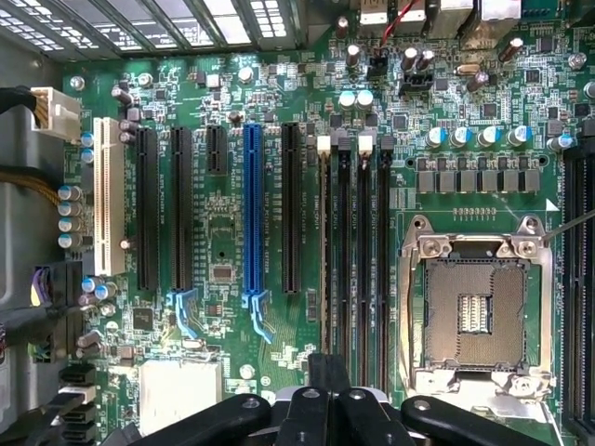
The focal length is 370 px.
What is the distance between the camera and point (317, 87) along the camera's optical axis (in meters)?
0.199

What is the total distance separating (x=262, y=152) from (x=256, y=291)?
7.5 cm

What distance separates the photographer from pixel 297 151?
0.637ft

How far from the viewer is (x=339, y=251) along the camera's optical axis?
196 millimetres

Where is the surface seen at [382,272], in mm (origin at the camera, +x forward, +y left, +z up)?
(195, -46, -24)

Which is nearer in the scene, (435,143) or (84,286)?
(435,143)

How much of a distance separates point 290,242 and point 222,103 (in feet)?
0.285

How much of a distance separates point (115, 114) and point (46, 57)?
4.9cm

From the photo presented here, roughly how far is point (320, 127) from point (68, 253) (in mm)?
164

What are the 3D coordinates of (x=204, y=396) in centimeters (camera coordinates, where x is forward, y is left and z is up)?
(20.3, 5.2, -9.4)

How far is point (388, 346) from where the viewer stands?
195mm

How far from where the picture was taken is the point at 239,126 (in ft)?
0.670

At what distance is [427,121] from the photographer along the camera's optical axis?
0.193 m

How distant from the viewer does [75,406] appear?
0.203 meters

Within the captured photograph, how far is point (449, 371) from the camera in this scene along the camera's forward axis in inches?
7.52

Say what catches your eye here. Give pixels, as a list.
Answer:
- ram (325, 251)
